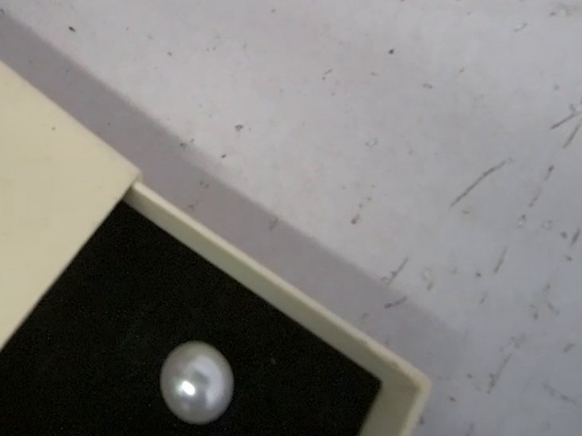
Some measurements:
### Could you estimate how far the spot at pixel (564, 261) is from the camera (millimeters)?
The depth is 163mm.

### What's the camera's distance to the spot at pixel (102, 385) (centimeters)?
Maybe 11cm.

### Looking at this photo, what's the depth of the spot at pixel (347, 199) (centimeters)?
Approximately 15cm.

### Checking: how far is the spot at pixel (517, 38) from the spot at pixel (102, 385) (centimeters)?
Just about 15cm.

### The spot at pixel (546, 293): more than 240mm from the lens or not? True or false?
False.

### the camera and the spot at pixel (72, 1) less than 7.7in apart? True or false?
True.

